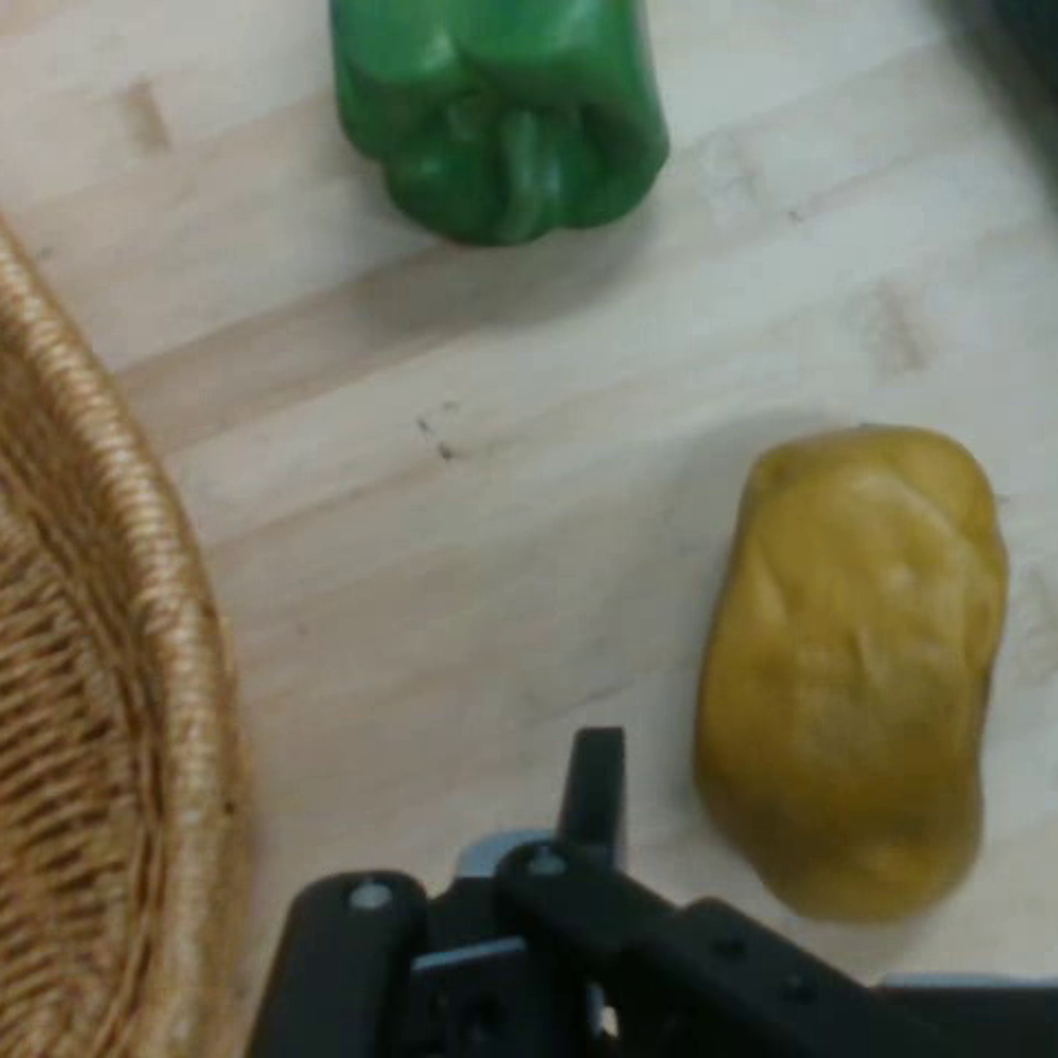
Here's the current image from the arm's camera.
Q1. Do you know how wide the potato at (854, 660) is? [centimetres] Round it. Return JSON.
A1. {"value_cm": 5}

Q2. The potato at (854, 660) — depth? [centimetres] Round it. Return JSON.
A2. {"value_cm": 23}

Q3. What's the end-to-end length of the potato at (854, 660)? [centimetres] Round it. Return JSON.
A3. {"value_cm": 9}

